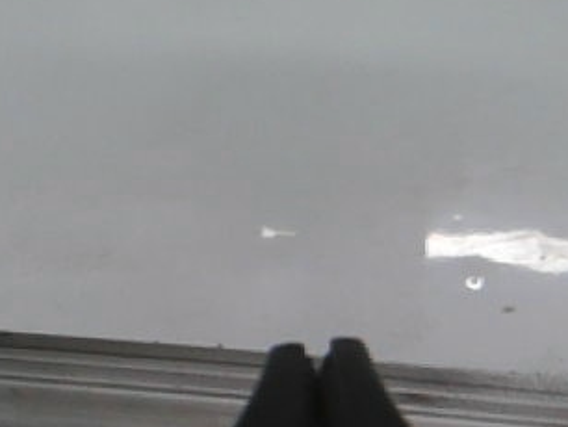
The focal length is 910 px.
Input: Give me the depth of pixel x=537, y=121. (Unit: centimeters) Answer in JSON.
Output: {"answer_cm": 16.8}
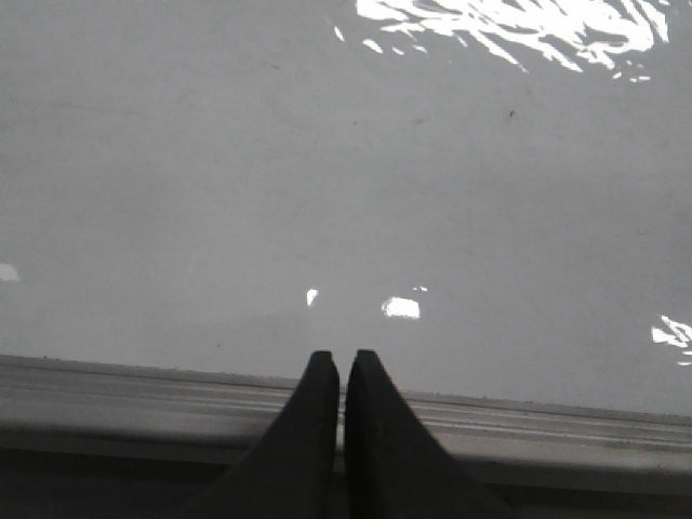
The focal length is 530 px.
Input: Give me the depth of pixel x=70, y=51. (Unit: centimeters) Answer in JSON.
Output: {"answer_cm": 17.1}
